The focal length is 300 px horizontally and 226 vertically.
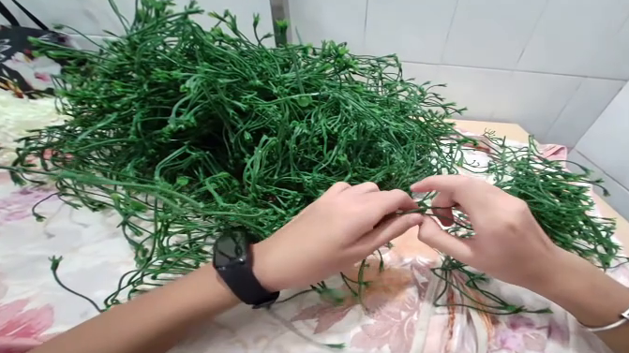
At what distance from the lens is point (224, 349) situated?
0.198 m

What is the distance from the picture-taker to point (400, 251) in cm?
26.2

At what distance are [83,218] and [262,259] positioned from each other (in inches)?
10.58

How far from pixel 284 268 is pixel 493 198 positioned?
0.443ft

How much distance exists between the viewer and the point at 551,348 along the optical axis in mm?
165

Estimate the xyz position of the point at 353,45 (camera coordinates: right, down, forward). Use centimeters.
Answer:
(7.9, -31.5, 61.1)

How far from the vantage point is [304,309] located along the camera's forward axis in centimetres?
21.4

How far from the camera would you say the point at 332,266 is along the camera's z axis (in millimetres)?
169

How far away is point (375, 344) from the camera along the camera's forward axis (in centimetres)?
18.4

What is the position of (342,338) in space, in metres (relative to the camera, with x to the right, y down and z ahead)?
(0.018, 0.155, 0.190)

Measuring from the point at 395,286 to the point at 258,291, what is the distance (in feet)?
0.390

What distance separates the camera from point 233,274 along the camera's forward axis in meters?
0.168

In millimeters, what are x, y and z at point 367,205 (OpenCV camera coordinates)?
(32, 24, 175)

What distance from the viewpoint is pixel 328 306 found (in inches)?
8.46

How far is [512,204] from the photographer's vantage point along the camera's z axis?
0.160 m
